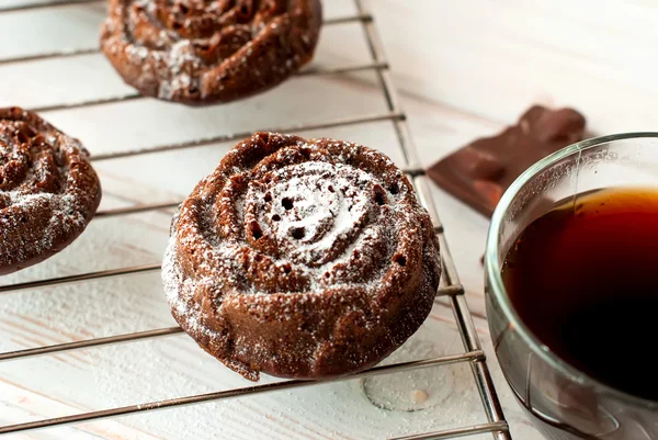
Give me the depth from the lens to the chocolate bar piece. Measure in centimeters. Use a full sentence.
Along the camera's viewing axis, the chocolate bar piece is 40.6 cm out.
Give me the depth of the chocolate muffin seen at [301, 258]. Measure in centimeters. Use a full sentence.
Along the camera's viewing axis, the chocolate muffin seen at [301, 258] is 33.3 cm out.
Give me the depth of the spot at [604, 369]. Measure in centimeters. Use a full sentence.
Along the camera's viewing axis, the spot at [604, 369] is 31.4 cm out.
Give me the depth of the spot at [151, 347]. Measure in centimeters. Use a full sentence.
Along the camera's viewing axis, the spot at [151, 347] is 36.8 cm out.
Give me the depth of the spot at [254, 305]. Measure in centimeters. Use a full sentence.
Along the camera's viewing axis, the spot at [254, 305] is 32.6 cm out.
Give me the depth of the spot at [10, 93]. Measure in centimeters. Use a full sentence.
Along the camera's viewing axis, the spot at [10, 93] is 43.8 cm out.
